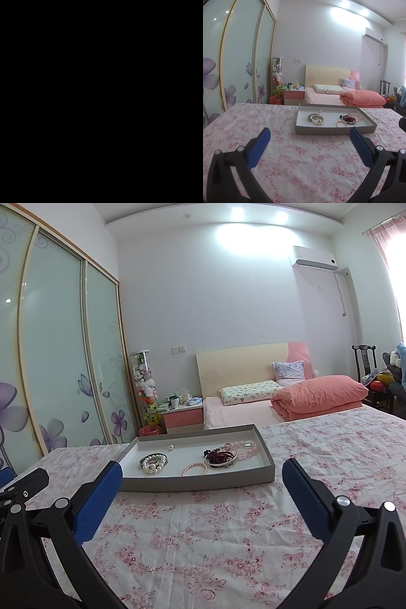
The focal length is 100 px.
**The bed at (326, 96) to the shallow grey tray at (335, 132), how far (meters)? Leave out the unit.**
1.51

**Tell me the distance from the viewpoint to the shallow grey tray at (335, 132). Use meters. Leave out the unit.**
0.31

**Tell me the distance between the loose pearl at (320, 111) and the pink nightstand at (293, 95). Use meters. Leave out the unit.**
1.67

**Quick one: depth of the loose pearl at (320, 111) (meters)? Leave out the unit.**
0.48

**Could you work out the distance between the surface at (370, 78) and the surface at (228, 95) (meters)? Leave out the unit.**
3.38

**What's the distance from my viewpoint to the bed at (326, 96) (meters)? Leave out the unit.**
1.77

